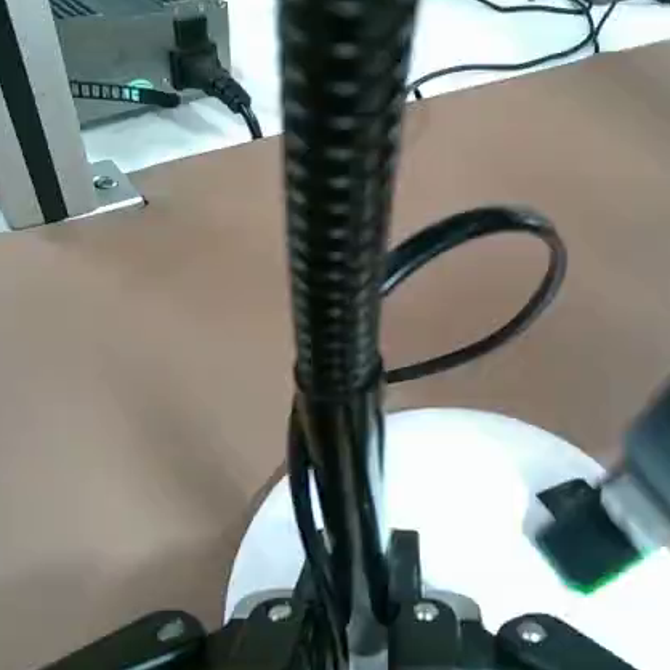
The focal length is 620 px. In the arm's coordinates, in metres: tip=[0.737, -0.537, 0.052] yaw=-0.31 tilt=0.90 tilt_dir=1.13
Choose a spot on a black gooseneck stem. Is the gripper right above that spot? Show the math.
Black gooseneck stem: pixel (337, 210)
Going straight down, the gripper lands at: (355, 628)
Error right in the image ≈ -0.015 m
Error up in the image ≈ -0.022 m (measured parallel to the ground, though from here the point appears above the landing spot)
Image right, in the arm's axes = (cos(yaw), sin(yaw)) = (cos(-0.31), sin(-0.31)) = (0.952, -0.305)
Image up, in the arm's axes = (-sin(yaw), cos(yaw)) = (0.305, 0.952)
Move = error right × image right + error up × image up = -0.015 × (0.952, -0.305) + (-0.022) × (0.305, 0.952) = (-0.021, -0.016) m
Goal = tip + move = (0.737, -0.537) + (-0.021, -0.016) = (0.716, -0.553) m
Length of the move = √((-0.021)² + (-0.016)²) = 0.026 m
Lined up (within 0.02 m)? 0.026 ≥ 0.02, so no
